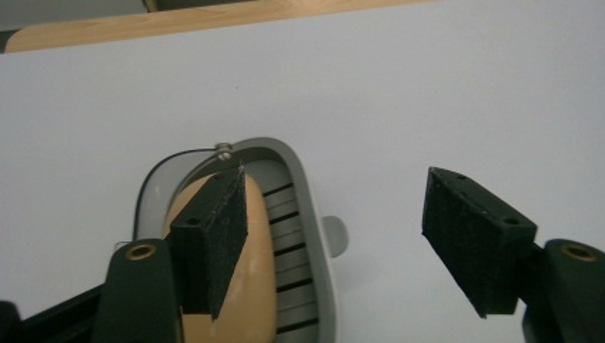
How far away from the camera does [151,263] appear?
0.202ft

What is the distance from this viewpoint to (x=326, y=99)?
0.262 m

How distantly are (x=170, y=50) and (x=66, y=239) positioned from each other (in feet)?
0.593

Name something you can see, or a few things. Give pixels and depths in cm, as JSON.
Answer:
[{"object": "grey slotted holder", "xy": [314, 215], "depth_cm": 15.8}]

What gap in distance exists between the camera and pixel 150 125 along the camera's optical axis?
23.6cm

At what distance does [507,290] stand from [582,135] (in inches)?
11.02

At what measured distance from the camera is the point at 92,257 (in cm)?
18.1

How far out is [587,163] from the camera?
0.246 m

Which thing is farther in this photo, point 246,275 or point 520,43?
point 520,43

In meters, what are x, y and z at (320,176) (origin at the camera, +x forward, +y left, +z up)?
(0.222, -0.013, -0.003)

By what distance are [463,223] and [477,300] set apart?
1.8cm

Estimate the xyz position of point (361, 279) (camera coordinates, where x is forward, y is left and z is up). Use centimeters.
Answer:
(18.5, -3.5, -6.4)

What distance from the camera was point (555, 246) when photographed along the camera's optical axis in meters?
0.065

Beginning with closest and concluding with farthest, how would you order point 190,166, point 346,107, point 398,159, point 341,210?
1. point 190,166
2. point 341,210
3. point 398,159
4. point 346,107

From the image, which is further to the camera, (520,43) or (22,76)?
(520,43)

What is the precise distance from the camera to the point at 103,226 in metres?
0.192

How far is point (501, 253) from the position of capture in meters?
0.066

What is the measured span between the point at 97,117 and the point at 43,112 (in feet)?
0.138
